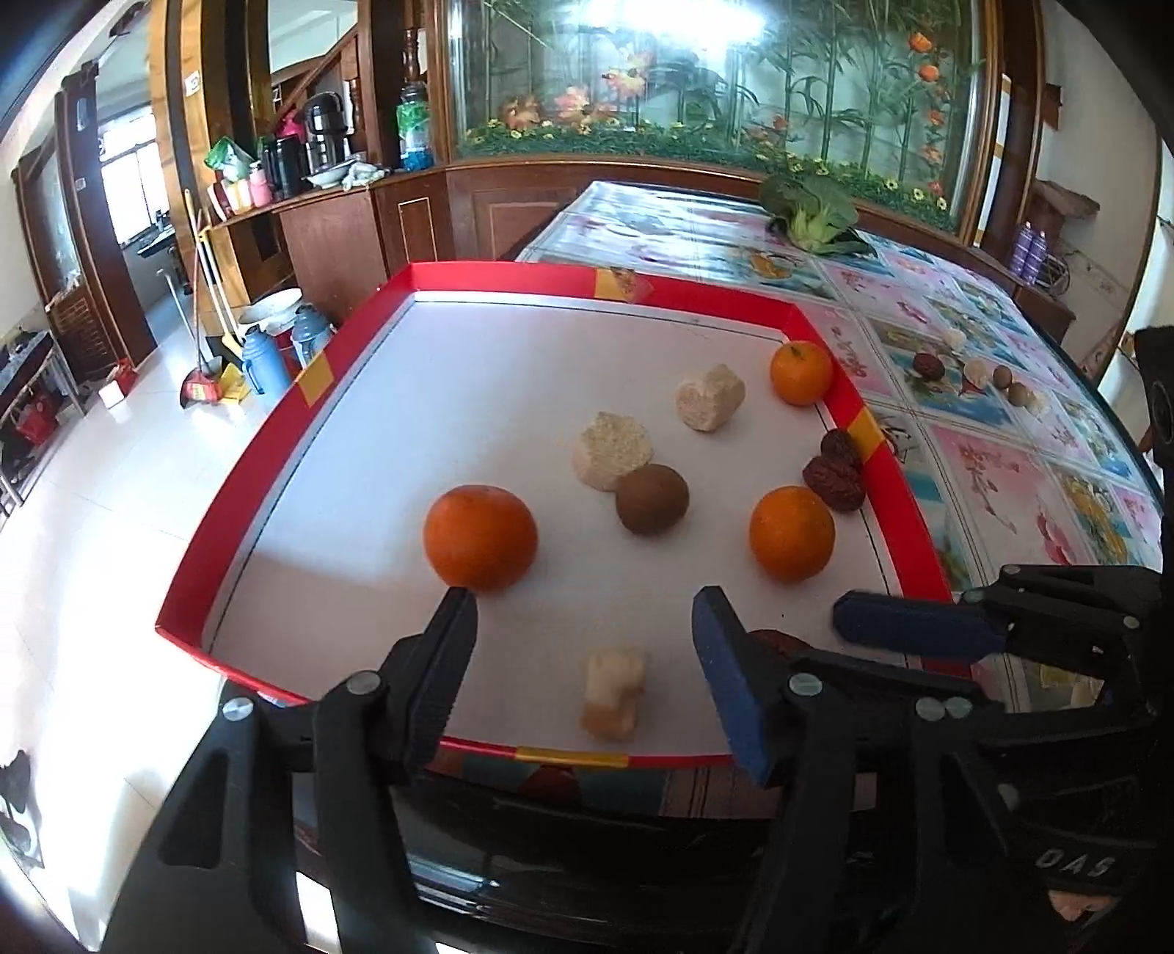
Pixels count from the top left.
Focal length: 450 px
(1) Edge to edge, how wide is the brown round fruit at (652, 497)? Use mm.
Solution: 25 mm
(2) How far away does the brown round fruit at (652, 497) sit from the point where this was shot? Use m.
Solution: 0.145 m
